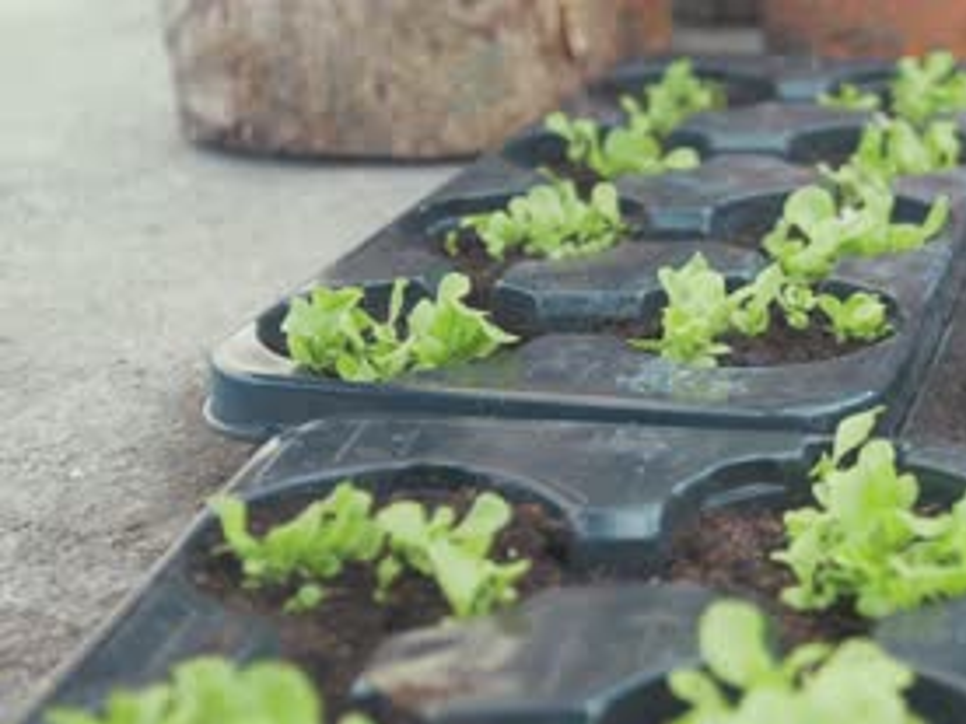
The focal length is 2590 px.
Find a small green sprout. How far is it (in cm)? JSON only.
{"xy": [376, 547], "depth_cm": 69.7}
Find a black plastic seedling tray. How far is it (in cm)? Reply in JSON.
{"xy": [628, 281], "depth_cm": 86.7}
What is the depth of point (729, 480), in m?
0.743
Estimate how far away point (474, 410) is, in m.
0.779
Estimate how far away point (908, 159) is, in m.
1.000
